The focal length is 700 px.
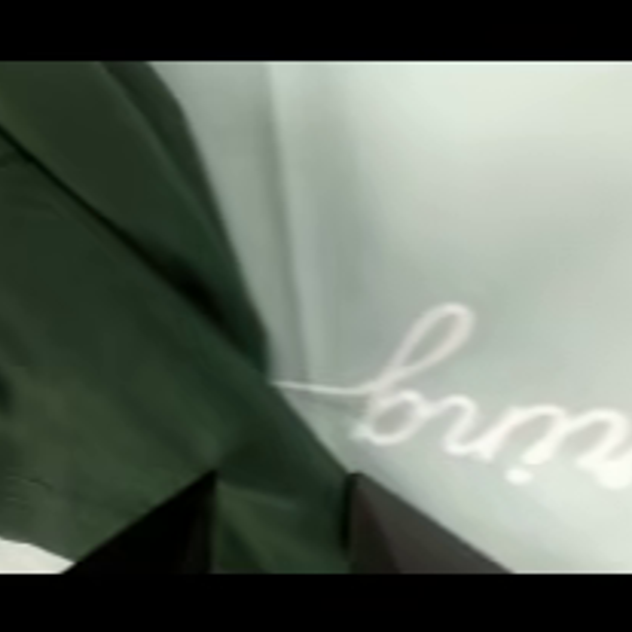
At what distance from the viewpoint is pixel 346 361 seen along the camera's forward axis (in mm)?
182

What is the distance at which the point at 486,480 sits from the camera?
0.583 ft

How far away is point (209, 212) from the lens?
177 millimetres

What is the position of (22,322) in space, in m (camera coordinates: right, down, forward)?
(-0.083, 0.002, 0.195)

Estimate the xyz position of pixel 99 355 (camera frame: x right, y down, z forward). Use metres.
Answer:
(-0.060, 0.011, 0.192)

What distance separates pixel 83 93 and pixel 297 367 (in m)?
0.09

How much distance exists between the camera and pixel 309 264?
17.6cm

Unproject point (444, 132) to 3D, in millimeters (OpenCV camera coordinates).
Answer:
(27, -38, 152)

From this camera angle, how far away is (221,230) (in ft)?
0.59

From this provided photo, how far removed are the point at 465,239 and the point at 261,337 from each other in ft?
0.20

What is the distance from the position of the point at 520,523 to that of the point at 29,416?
0.14m

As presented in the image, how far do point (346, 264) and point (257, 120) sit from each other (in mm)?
40

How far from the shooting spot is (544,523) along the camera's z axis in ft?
0.57

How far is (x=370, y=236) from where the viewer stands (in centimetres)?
16.7

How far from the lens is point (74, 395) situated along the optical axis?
200 millimetres

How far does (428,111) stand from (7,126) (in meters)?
0.10

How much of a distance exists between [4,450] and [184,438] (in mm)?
67

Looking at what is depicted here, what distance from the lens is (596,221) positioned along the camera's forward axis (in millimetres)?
146
